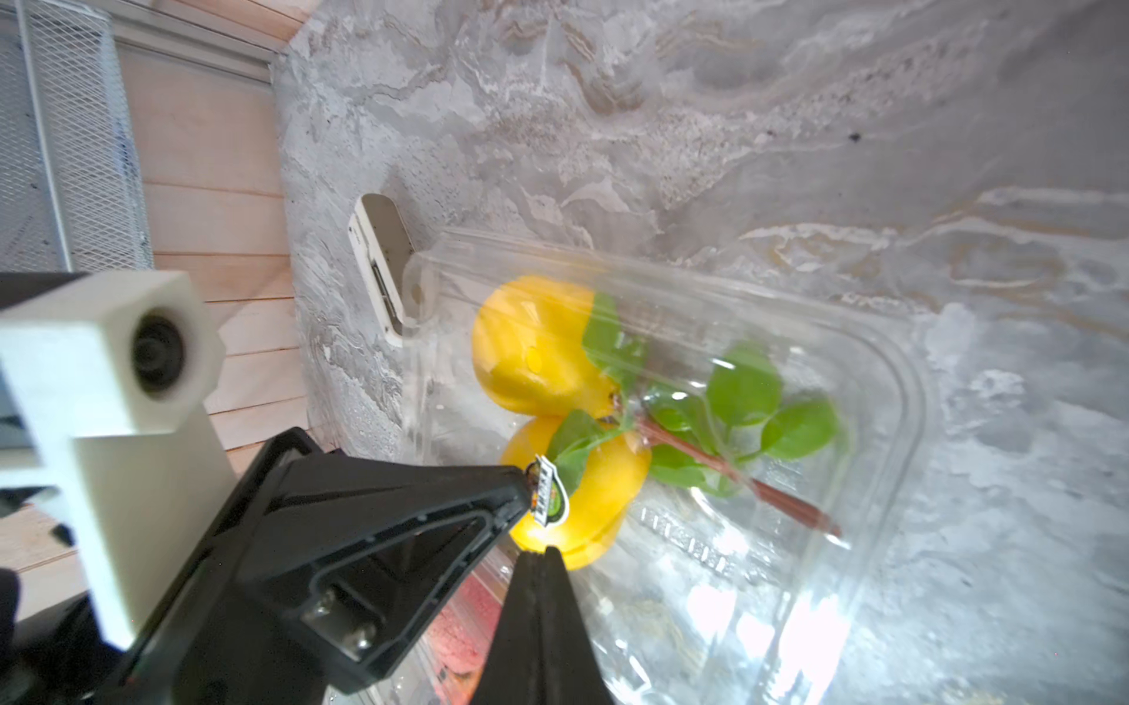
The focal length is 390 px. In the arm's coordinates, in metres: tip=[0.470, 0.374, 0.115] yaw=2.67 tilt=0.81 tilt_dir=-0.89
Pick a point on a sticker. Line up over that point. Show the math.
Sticker: pixel (548, 497)
Going straight down, the gripper lands at: (686, 465)
Offset right in the image ~ -0.020 m
Offset up in the image ~ 0.001 m
Image right, in the arm's axes = (cos(yaw), sin(yaw)) = (cos(2.67), sin(2.67)) = (-0.891, 0.454)
Image up, in the arm's axes = (-sin(yaw), cos(yaw)) = (-0.454, -0.891)
Move = offset right * image right + offset up * image up = -0.020 * (-0.891, 0.454) + 0.001 * (-0.454, -0.891) = (0.017, -0.010) m
Goal = tip + move = (0.470, 0.374) + (0.017, -0.010) = (0.487, 0.364) m
Distance to move = sqrt(0.017**2 + (-0.010)**2) = 0.01972 m
Lined up already (within 0.02 m)? 0.01972 < 0.02, so yes
